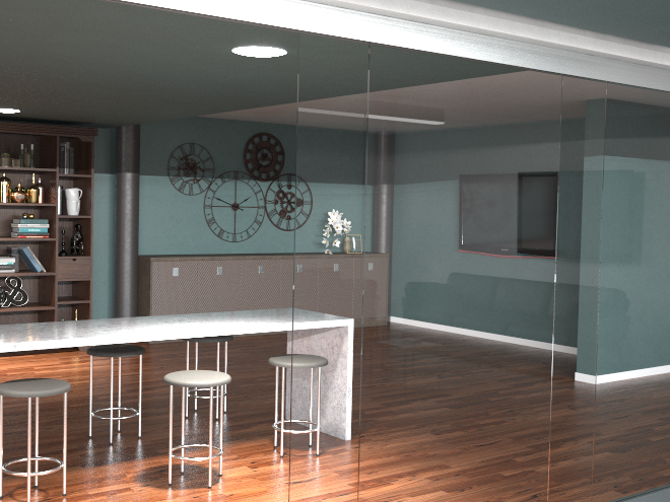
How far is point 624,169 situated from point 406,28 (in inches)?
52.6

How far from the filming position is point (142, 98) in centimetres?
603

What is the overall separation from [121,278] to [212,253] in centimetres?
114

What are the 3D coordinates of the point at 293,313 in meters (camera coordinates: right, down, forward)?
(-0.13, 0.20, 2.84)

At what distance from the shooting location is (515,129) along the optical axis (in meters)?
3.40

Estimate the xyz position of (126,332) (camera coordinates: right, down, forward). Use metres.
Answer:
(-1.02, 0.40, 4.40)

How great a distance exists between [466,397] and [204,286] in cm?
578

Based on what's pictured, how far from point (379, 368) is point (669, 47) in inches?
74.6

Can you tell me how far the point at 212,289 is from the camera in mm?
8879

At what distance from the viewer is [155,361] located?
24.8 feet

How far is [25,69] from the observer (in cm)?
478

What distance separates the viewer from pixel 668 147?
4.02 metres

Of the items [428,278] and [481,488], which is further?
[481,488]

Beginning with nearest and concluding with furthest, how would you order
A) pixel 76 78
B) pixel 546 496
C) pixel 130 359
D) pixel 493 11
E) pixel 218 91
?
pixel 493 11
pixel 546 496
pixel 76 78
pixel 218 91
pixel 130 359

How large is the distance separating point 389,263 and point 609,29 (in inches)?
50.6

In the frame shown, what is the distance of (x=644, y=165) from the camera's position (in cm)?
391

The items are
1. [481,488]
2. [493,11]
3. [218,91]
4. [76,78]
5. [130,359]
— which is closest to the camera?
[493,11]

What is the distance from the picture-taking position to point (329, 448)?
2.95m

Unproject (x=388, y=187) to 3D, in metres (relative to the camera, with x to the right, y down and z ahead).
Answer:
(0.18, -0.22, 3.03)

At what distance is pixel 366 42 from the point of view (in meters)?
2.94

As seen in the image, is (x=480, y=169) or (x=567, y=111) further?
(x=567, y=111)

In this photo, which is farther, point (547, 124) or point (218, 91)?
point (218, 91)

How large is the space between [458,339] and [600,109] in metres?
1.19
